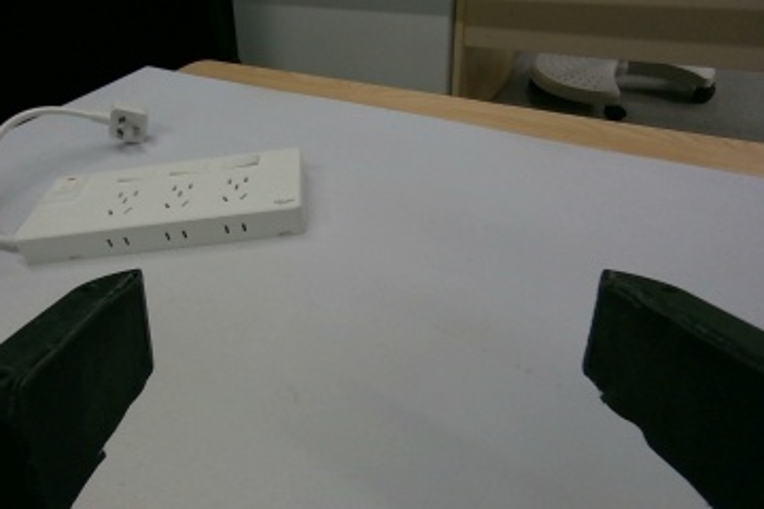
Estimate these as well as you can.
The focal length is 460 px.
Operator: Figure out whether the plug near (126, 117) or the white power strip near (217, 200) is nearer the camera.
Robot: The white power strip
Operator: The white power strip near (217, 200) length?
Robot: 21cm
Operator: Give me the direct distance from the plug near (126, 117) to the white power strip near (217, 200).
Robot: 20cm
